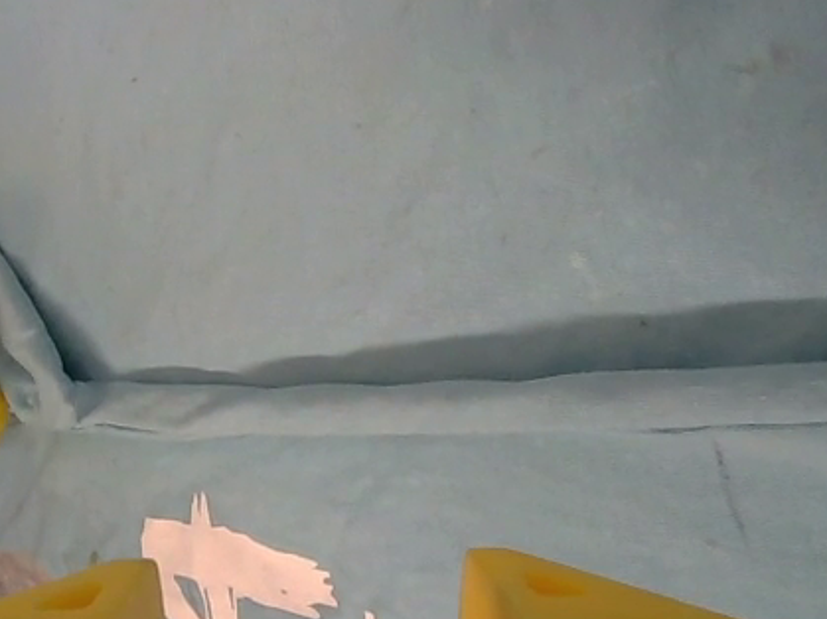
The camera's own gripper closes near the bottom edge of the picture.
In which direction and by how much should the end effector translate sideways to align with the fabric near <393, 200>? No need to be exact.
Close to 1 in right.

